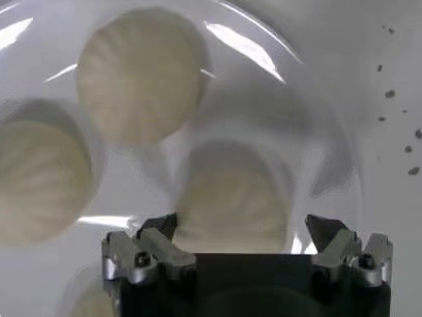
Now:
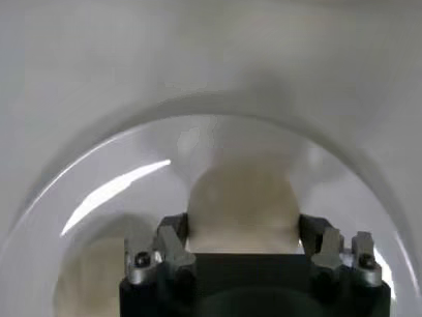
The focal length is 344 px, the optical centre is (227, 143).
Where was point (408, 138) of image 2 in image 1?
[347, 17]
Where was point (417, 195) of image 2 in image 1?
[357, 78]
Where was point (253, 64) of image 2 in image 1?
out of view
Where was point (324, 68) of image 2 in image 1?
out of view
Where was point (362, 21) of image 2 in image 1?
out of view
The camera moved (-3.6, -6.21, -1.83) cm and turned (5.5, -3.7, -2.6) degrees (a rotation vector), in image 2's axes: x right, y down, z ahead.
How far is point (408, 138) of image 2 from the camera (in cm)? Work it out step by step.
Match in image 1: (347, 17)
Lens distortion: small
With the camera's turn undone = (347, 17) rotated by (-5.5, 3.7, 2.6) degrees = (373, 57)
Shift in y = 57 − 138 = -81 px
Pixels from centre = 57 − 143 = -86 px
Depth = (focal length × move down − pixels from centre × move ahead) ÷ shift = (344 × (-6.21) − (-86) × (-1.83)) ÷ (-81) = (-2136.24 − 157.38) ÷ (-81) = -2293.62 ÷ (-81) = 28.3 cm
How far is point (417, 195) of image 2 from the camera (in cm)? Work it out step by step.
Match in image 1: (357, 78)
Lens distortion: small
With the camera's turn undone = (357, 78) rotated by (-5.5, 3.7, 2.6) degrees = (383, 117)
Shift in y = 117 − 195 = -78 px
Pixels from centre = 117 − 143 = -26 px
Depth = (focal length × move down − pixels from centre × move ahead) ÷ shift = (344 × (-6.21) − (-26) × (-1.83)) ÷ (-78) = (-2136.24 − 47.58) ÷ (-78) = -2183.82 ÷ (-78) = 28.0 cm
